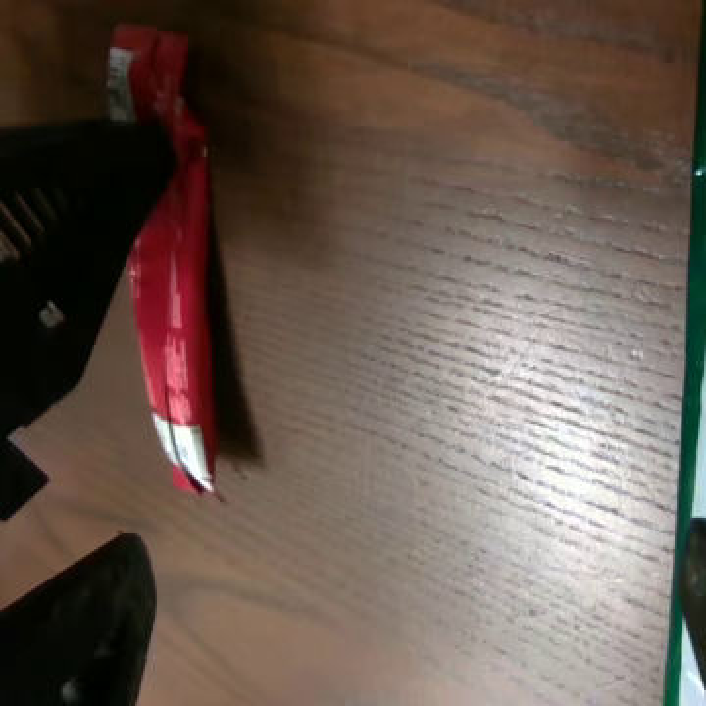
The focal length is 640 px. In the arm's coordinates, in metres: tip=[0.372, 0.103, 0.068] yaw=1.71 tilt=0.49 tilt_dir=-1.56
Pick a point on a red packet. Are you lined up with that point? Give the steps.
Red packet: pixel (148, 51)
Spot straight below the gripper: (551, 387)
Offset right in the picture ≈ -0.121 m
Offset up in the picture ≈ 0.081 m
Picture right, in the arm's axes = (cos(yaw), sin(yaw)) = (cos(1.71), sin(1.71)) = (-0.139, 0.990)
Picture up, in the arm's axes = (-sin(yaw), cos(yaw)) = (-0.990, -0.139)
Move = offset right × picture right + offset up × picture up = -0.121 × (-0.139, 0.990) + 0.081 × (-0.990, -0.139) = (-0.063, -0.131) m
Target = tip + move = (0.372, 0.103) + (-0.063, -0.131) = (0.309, -0.028) m
Length of the move = √((-0.063)² + (-0.131)²) = 0.145 m
Lined up (within 0.02 m)? 0.145 ≥ 0.02, so no
